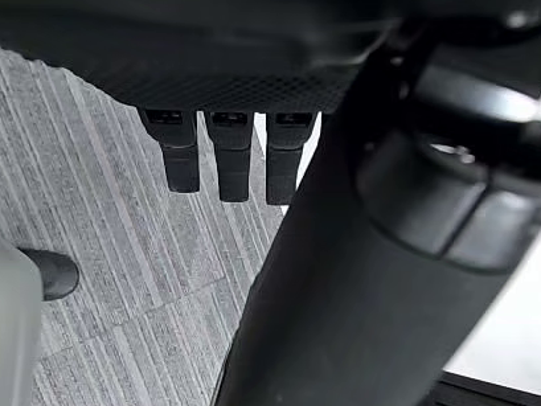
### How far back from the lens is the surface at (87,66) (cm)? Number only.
6.4

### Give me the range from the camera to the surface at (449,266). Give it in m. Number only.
0.043

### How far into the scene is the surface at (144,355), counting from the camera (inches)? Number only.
22.9

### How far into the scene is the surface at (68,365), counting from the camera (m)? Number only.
0.526

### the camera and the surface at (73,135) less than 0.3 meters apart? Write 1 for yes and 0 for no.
0

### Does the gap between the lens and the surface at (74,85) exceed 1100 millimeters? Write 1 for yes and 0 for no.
0

